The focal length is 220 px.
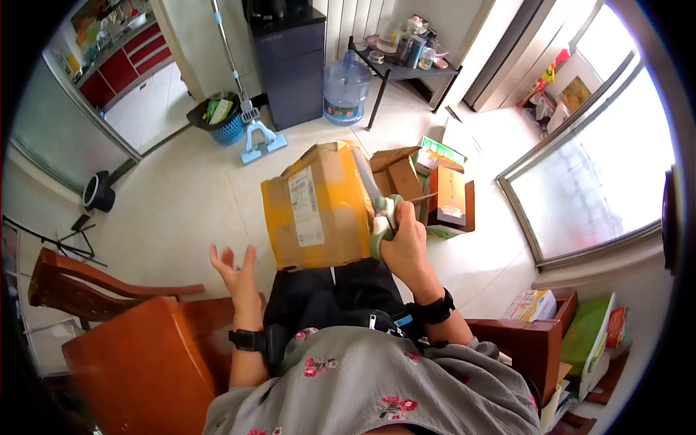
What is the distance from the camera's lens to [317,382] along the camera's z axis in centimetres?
22.0

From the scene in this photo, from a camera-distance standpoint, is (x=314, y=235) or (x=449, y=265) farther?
(x=449, y=265)

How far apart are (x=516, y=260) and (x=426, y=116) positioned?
1195 mm

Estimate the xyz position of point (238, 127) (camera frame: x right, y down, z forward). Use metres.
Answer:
(-0.600, -0.541, 1.132)

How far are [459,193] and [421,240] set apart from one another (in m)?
0.847

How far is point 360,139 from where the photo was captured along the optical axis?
129.8 centimetres

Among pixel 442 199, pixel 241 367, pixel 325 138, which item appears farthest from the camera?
pixel 325 138

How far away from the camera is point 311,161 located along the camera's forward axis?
34.9cm

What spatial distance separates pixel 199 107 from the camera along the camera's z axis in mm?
1038

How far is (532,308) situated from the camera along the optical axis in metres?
0.831

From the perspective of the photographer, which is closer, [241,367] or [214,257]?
[241,367]

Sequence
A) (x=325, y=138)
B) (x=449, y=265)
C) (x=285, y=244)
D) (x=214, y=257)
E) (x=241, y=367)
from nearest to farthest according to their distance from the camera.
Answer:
(x=241, y=367) → (x=214, y=257) → (x=285, y=244) → (x=449, y=265) → (x=325, y=138)

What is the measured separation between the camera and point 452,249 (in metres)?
1.147

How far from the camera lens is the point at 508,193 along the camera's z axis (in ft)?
4.092

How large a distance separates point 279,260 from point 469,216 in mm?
929

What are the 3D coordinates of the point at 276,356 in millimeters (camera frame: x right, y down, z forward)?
(-108, 231, 313)

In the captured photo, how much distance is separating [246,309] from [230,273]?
0.214 feet

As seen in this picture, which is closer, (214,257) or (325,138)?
(214,257)

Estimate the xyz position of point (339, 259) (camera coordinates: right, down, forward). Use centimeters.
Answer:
(-0.1, 5.8, 32.4)

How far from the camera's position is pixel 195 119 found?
3.246 feet

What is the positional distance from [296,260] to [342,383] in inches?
9.74

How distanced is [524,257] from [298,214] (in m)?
1.605

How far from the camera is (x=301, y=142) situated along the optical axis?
1.275m
